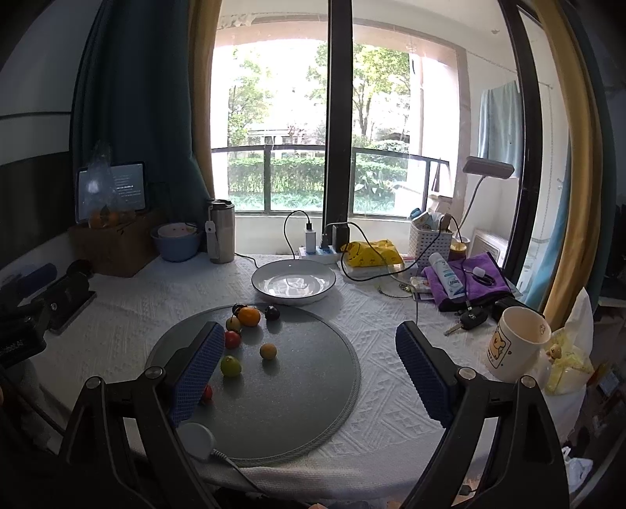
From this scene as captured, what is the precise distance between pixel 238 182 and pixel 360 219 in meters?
1.150

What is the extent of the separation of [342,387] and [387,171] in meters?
2.120

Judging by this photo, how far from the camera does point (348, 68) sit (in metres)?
0.537

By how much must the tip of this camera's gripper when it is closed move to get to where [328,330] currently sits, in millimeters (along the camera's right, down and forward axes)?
(30, 86, 254)

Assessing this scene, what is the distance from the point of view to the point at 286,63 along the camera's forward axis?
4.760 ft

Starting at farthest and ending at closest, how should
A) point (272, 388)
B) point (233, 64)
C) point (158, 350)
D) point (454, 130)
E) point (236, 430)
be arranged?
point (454, 130) → point (233, 64) → point (158, 350) → point (272, 388) → point (236, 430)

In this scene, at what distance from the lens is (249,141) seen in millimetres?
1847

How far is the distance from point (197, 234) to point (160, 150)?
0.309 m

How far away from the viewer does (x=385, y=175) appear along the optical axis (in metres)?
2.063

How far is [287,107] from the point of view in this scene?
5.304ft

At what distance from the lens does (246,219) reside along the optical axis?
6.928 ft

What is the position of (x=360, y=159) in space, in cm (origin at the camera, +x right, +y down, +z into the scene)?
(45.2, -85.4, 199.9)

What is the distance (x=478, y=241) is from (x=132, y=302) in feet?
8.393

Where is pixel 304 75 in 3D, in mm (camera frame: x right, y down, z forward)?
(-45, -1426, 1522)

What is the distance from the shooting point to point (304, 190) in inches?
83.21

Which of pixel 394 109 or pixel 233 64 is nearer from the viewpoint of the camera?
pixel 233 64

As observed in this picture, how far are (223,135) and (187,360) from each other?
82.56 inches

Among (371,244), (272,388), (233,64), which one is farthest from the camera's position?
(233,64)

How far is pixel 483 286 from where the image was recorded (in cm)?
40.8

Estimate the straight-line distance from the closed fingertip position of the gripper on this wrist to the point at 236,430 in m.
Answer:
0.192

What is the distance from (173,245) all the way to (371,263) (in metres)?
0.508

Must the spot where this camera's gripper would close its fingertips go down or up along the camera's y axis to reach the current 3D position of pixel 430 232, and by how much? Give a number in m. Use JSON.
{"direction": "up", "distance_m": 0.093}

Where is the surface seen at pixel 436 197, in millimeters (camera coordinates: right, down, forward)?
(1197, -553, 2002)

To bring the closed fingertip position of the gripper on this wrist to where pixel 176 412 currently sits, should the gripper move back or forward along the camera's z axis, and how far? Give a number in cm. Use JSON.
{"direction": "back", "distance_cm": 7.2}

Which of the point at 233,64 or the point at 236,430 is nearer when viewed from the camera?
the point at 236,430

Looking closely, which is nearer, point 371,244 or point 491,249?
point 371,244

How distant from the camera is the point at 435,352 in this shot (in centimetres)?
7.9
